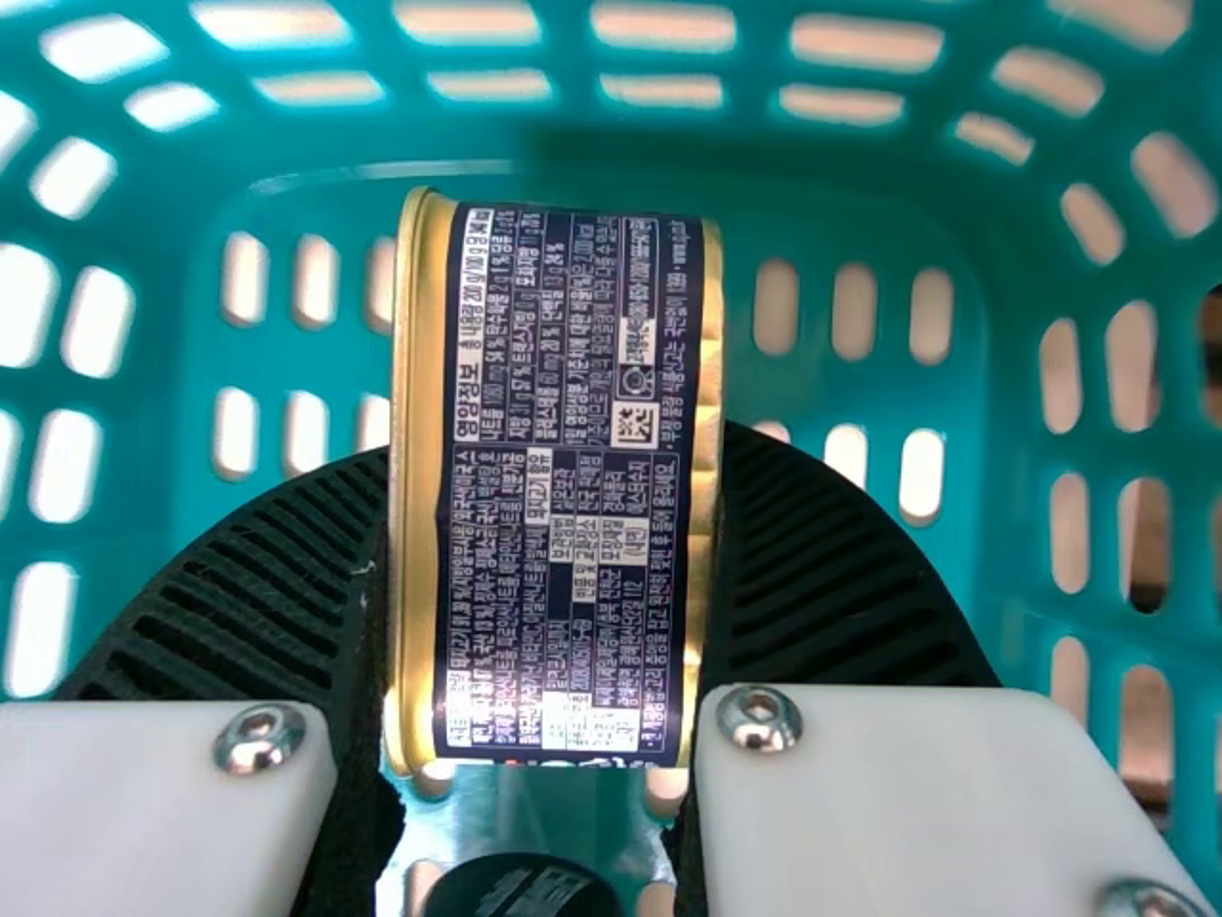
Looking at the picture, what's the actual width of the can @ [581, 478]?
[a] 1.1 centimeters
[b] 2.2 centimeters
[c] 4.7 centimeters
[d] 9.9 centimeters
c
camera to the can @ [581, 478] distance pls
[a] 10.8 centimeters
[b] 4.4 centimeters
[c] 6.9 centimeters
a
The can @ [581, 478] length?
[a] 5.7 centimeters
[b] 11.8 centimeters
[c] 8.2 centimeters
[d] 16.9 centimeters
c
